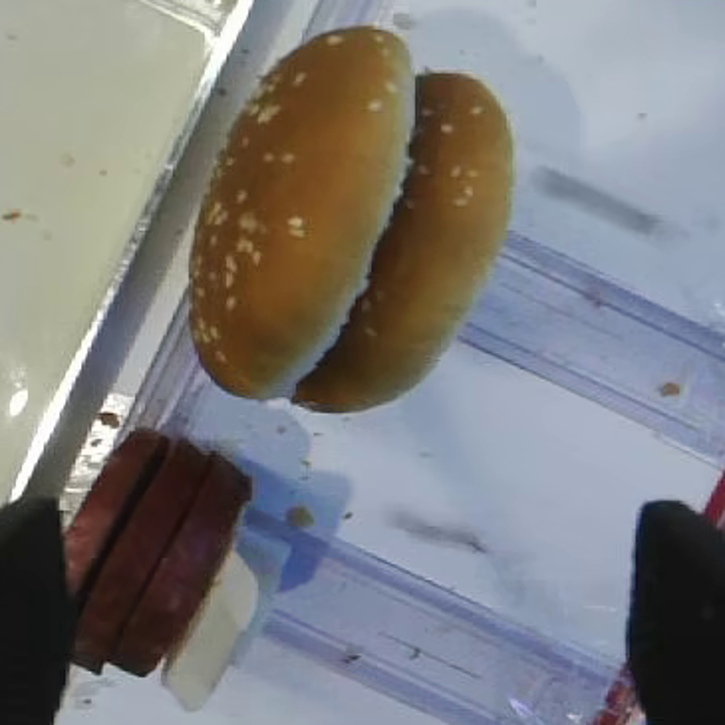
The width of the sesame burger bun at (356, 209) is six centimetres.
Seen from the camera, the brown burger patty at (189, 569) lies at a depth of twenty-four centimetres.
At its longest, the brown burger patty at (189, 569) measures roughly six centimetres.
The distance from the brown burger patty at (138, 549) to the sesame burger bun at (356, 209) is eleven centimetres.
